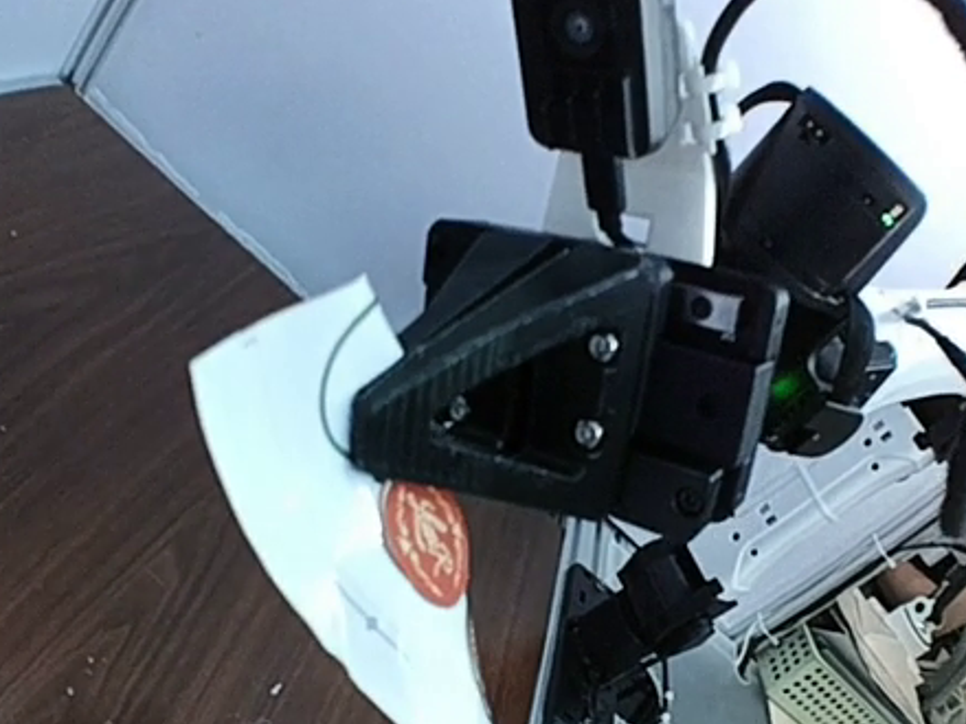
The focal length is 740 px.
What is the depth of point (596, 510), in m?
0.18
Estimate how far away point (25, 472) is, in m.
0.37
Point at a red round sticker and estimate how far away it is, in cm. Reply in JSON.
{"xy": [422, 516], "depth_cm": 14.3}
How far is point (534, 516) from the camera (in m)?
0.72
